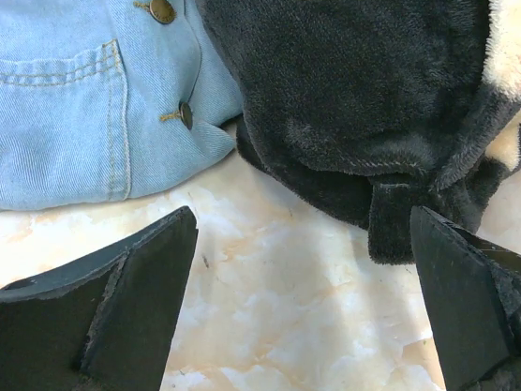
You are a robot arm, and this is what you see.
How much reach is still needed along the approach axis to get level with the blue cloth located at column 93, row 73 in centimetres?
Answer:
Looks like 10.6 cm.
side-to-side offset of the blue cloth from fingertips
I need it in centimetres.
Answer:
From here, 12.9 cm to the left.
